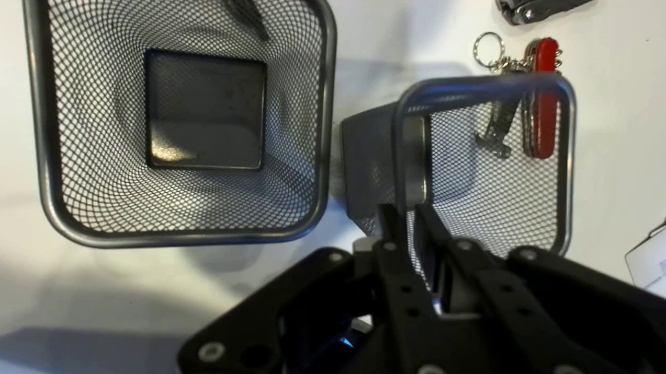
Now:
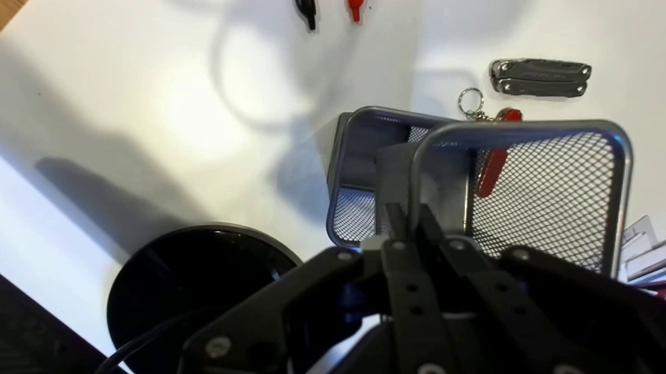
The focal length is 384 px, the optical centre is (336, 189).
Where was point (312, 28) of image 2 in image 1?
[264, 39]
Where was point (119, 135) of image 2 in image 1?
[77, 271]
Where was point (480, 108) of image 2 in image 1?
[503, 54]
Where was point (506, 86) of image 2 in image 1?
[527, 13]
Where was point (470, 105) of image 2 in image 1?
[490, 55]
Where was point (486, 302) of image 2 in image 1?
on the gripper
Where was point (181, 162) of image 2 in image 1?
[170, 270]
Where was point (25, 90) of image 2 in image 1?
out of view
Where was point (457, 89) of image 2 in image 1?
[468, 42]
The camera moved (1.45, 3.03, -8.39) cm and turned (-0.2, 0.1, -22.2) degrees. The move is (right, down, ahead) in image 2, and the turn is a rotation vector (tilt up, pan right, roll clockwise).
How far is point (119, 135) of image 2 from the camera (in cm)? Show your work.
In image 1: (77, 271)
Lens distortion: small
Without the rotation = (77, 271) rotated by (0.2, -0.1, 22.2) degrees = (65, 166)
Disparity in x = 65 - 119 = -54 px
Pixels from centre = 65 - 336 = -271 px
Depth = (focal length * move right - pixels from centre * move ahead) / disparity = (384 * 1.45 - (-271) * (-8.39)) / (-54) = (556.8 - 2273.69) / (-54) = -1716.89 / (-54) = 31.8 cm
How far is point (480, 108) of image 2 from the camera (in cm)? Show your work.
In image 1: (503, 54)
Lens distortion: small
Without the rotation = (503, 54) rotated by (0.2, -0.1, 22.2) degrees = (541, 126)
Disparity in x = 541 - 480 = 61 px
Pixels from centre = 541 - 336 = 205 px
Depth = (focal length * move right - pixels from centre * move ahead) / disparity = (384 * 1.45 - 205 * (-8.39)) / 61 = (556.8 - (-1719.95)) / 61 = 2276.75 / 61 = 37.3 cm
